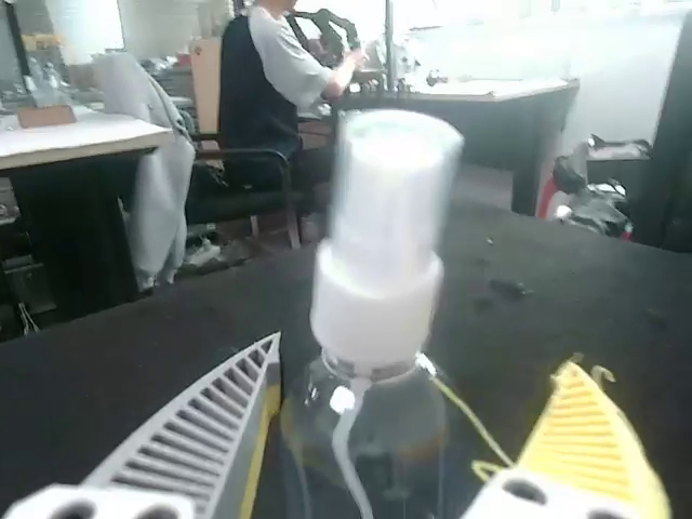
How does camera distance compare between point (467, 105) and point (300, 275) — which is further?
point (467, 105)

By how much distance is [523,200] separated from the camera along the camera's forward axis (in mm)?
1904

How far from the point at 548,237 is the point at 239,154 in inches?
53.97

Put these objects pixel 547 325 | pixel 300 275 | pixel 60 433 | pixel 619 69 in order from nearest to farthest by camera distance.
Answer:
1. pixel 60 433
2. pixel 547 325
3. pixel 300 275
4. pixel 619 69

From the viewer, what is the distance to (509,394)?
239 mm

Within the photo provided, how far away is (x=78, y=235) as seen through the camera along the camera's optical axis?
1276 millimetres

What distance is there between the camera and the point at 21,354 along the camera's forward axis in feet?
0.947

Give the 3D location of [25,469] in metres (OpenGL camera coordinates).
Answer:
(-0.131, -0.092, -0.208)

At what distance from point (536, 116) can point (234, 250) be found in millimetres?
1264

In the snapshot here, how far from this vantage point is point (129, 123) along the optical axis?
130.8cm

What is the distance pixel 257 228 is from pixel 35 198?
39.60 inches

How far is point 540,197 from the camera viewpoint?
74.83 inches

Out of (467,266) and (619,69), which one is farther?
(619,69)

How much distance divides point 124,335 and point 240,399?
9.02 inches

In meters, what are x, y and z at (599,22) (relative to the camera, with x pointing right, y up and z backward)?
(0.971, 0.842, -1.799)

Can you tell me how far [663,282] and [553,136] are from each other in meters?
1.716

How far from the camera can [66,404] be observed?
246 millimetres

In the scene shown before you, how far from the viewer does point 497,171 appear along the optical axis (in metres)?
1.969

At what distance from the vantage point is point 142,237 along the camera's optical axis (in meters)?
1.408

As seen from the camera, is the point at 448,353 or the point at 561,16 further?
the point at 561,16

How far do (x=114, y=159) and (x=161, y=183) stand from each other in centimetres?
18.4

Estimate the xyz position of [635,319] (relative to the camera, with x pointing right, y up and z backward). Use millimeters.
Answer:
(179, -40, -293)

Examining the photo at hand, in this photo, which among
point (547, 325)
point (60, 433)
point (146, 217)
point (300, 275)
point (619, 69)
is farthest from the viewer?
point (619, 69)
